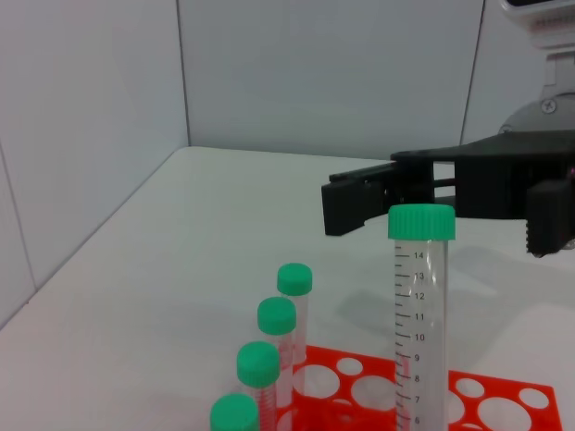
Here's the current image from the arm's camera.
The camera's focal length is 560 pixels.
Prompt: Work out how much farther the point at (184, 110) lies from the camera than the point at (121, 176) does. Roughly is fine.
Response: 6 inches

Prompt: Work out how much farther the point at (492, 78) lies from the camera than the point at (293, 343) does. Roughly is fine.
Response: 15 inches

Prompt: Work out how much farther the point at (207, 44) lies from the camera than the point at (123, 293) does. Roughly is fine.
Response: 10 inches

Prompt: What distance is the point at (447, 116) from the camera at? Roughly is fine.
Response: 29 inches

